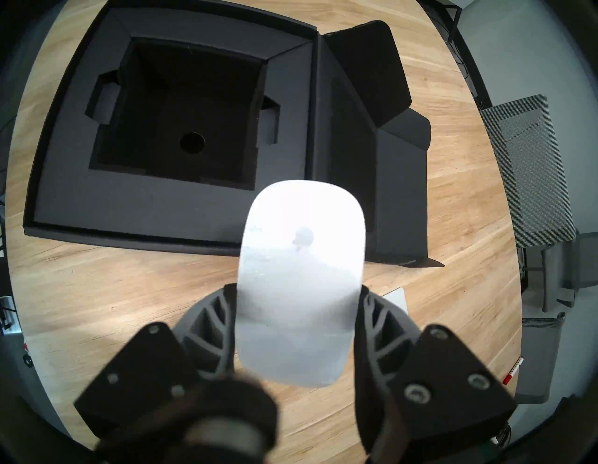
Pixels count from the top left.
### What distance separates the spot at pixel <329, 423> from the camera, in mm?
Around 333 millimetres.

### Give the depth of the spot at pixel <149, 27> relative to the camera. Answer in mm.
Around 154 millimetres.

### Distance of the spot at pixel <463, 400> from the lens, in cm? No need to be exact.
Around 4 centimetres.

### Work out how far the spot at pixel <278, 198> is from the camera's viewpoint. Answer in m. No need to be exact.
Around 0.11 metres.

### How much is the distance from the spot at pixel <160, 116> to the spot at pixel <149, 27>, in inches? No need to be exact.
Around 3 inches.

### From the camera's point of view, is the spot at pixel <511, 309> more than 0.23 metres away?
Yes.

